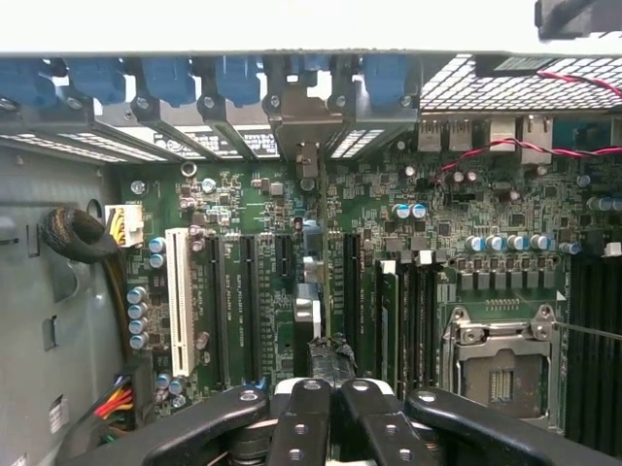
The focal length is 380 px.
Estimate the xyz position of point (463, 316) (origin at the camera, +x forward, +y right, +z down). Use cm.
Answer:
(23.7, 9.5, 5.0)

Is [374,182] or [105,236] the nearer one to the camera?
[105,236]

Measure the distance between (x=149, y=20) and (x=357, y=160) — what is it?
0.534 ft

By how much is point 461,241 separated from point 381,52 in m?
0.18

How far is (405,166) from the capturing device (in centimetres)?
22.9

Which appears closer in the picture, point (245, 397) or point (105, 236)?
point (245, 397)

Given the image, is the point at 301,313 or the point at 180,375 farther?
the point at 180,375

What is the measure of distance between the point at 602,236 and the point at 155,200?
27.3 cm

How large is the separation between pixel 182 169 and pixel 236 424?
169mm

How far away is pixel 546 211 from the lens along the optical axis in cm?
23.5

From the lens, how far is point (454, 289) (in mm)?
236

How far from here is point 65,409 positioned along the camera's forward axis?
180mm

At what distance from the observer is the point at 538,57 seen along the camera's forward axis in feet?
0.27

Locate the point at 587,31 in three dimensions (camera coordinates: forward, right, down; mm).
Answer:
(80, 59, -44)

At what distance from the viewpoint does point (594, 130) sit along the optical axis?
22.3 centimetres

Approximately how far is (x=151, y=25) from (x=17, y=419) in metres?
0.16

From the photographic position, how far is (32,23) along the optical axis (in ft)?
0.25

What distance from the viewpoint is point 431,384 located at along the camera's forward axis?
23.8cm

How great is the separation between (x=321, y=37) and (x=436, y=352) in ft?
0.69

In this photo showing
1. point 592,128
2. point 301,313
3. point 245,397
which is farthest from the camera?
point 592,128

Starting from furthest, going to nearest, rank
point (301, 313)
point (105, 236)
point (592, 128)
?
point (592, 128), point (105, 236), point (301, 313)

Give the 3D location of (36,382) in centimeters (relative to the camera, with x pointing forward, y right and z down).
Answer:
(16.1, -11.7, 6.2)

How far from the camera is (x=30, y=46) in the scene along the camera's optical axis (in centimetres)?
7.7
